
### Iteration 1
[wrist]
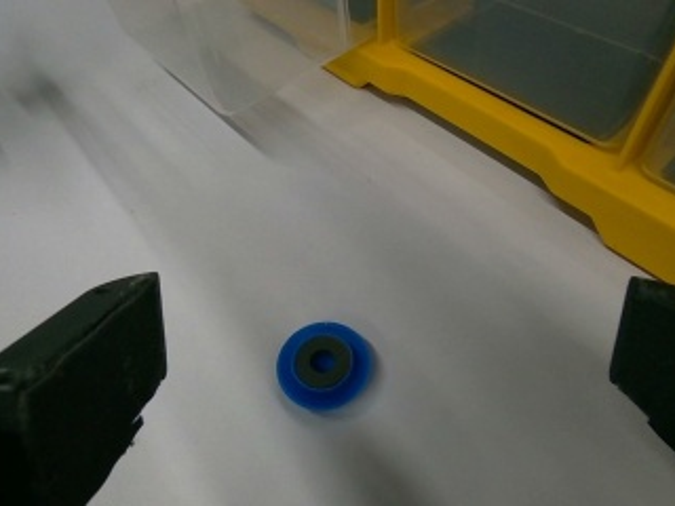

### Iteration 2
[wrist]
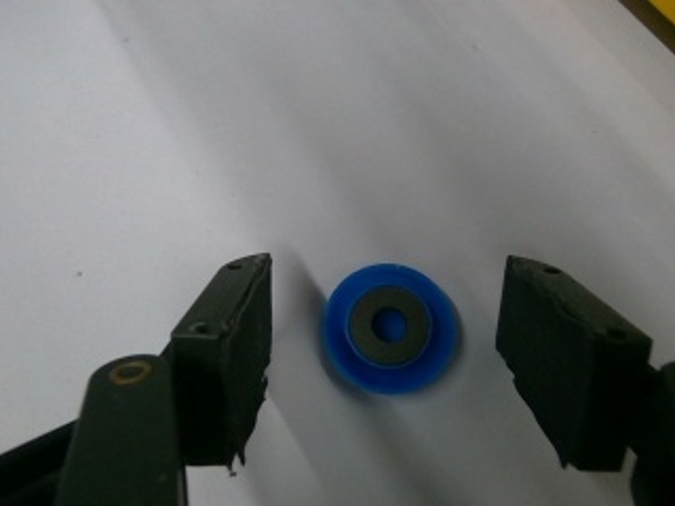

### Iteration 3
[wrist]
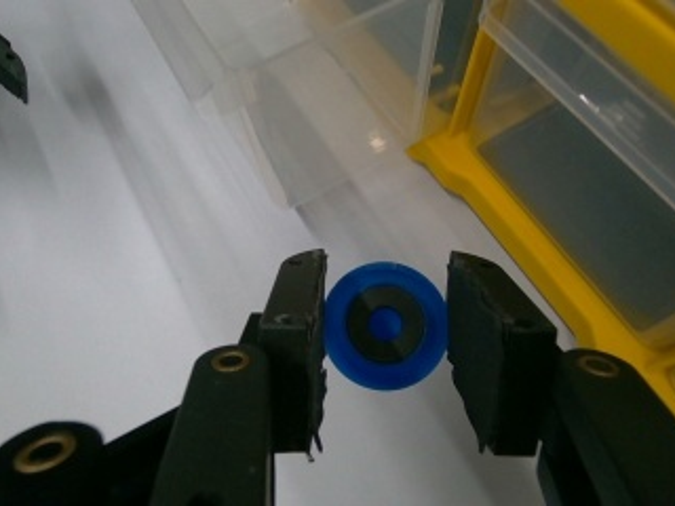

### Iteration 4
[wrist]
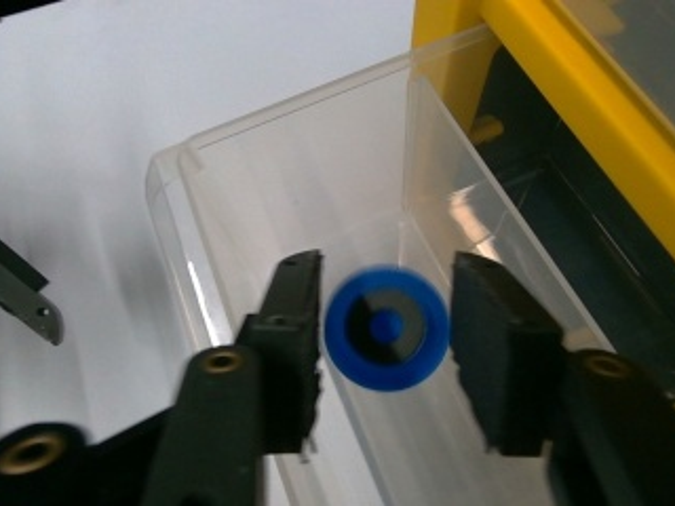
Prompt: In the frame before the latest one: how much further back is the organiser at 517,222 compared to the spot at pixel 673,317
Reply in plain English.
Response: The organiser at 517,222 is 4.2 centimetres farther back.

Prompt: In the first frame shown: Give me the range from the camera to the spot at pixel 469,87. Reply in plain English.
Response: 19.5 centimetres, roughly.

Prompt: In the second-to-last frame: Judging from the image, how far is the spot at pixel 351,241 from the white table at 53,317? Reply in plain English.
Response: Close to 13.8 centimetres.

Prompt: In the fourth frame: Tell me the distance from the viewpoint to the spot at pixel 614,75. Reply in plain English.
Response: That's 9.8 centimetres.

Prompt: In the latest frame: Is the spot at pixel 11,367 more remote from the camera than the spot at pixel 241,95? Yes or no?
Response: No.

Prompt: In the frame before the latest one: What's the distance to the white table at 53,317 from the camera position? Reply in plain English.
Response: It's 20.4 centimetres away.

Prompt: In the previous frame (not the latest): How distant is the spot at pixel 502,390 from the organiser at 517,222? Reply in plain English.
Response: approx 13.8 centimetres

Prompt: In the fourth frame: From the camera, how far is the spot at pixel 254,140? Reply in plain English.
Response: It's roughly 12.6 centimetres from the lens.

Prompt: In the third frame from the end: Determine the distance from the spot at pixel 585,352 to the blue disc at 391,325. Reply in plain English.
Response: It comes to 4.5 centimetres.

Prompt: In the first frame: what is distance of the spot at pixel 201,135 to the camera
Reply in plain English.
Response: Around 23.0 centimetres.

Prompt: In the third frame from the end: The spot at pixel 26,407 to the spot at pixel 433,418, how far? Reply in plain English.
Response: Roughly 9.3 centimetres in a straight line.

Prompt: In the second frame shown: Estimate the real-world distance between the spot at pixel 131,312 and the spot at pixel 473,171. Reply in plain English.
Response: The distance is about 9.4 centimetres.

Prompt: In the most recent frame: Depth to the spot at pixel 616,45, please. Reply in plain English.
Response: About 9.7 centimetres.

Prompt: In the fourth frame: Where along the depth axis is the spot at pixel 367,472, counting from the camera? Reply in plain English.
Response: Approximately 17.5 centimetres.

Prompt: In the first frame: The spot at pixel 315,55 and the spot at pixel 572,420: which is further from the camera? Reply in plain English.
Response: the spot at pixel 315,55

